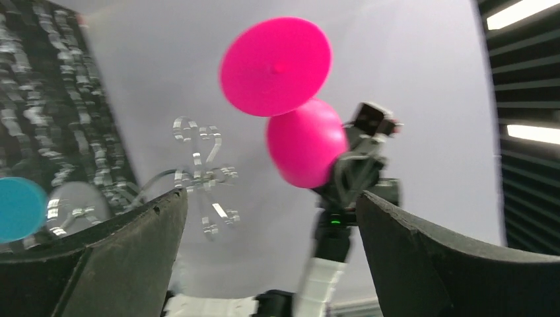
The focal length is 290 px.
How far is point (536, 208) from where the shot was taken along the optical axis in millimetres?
2344

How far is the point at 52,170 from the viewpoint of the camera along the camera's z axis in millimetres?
598

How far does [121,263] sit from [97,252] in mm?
14

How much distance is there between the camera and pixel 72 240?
8.2 cm

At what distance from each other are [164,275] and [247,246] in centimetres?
79.7

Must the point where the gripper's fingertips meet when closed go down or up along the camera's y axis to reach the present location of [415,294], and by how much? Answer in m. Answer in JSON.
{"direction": "down", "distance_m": 0.023}

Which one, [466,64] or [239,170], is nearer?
[466,64]

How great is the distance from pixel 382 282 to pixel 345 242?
0.35 metres

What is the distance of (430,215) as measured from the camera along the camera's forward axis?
75.7 centimetres

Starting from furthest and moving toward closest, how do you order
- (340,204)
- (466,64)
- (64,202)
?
1. (466,64)
2. (64,202)
3. (340,204)

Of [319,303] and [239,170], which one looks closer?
[319,303]

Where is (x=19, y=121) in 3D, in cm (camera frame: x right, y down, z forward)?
(-50.5, -7.9, 55.7)

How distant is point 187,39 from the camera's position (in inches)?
30.56

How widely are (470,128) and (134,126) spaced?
0.90 metres

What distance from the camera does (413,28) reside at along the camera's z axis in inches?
25.63

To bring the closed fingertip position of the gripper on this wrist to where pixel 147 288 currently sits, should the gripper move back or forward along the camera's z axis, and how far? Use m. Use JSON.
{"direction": "back", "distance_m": 0.046}

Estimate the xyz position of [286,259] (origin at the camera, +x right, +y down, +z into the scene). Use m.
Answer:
(0.035, 0.300, 0.875)

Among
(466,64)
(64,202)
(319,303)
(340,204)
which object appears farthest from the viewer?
(466,64)

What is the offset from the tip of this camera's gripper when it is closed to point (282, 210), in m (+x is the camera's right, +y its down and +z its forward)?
(0.024, 0.126, 0.691)

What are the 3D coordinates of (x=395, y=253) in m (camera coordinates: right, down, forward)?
(0.043, 0.033, 0.100)

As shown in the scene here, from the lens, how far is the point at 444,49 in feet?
2.11

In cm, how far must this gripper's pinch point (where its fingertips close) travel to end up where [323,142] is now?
14.8

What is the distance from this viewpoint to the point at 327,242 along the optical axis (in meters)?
0.45

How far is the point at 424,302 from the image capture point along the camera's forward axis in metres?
0.08

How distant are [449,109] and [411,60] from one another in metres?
0.15

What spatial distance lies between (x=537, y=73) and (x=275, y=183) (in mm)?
2361

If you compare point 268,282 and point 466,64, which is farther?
point 268,282
